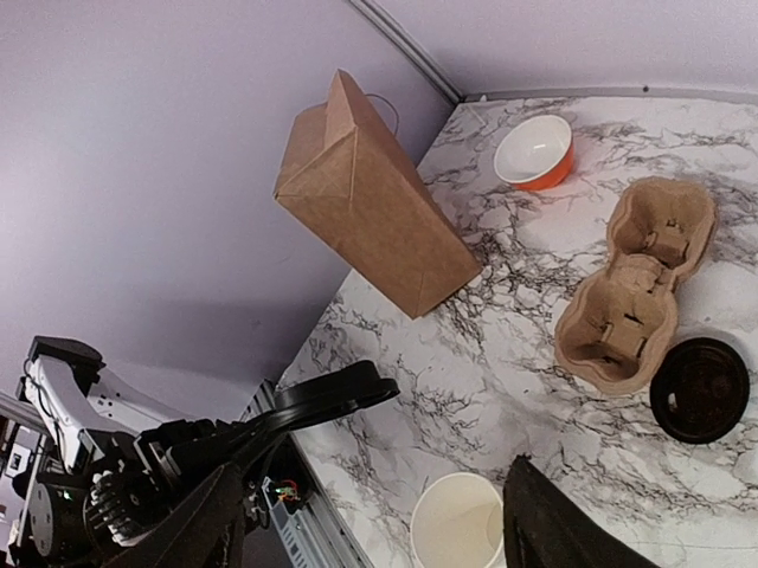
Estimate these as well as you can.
What is the fingertip distance to the brown pulp cup carrier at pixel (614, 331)? Report lengths in inches. Tell me briefly.
That's about 13.3 inches.
What is the fingertip distance to the brown paper bag at pixel (348, 180)? Report lengths in inches. Tell me briefly.
That's about 14.2 inches.
What is the fingertip distance to the round black lid at pixel (701, 383)? Report lengths in inches. Tell me briefly.
That's about 12.9 inches.
